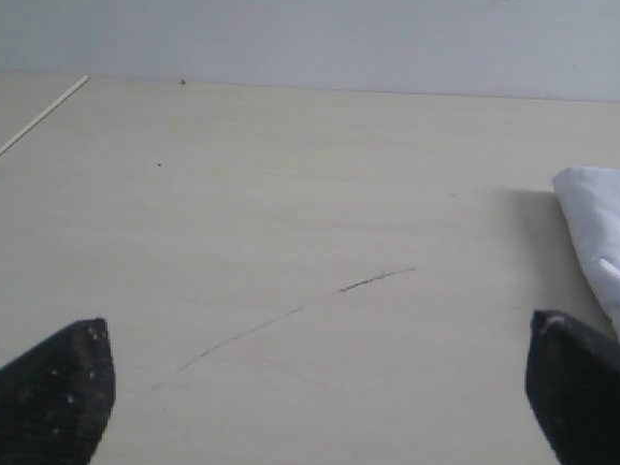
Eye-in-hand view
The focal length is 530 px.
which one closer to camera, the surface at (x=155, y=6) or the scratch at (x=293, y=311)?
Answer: The scratch at (x=293, y=311).
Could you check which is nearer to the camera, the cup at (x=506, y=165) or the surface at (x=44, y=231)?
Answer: Not visible.
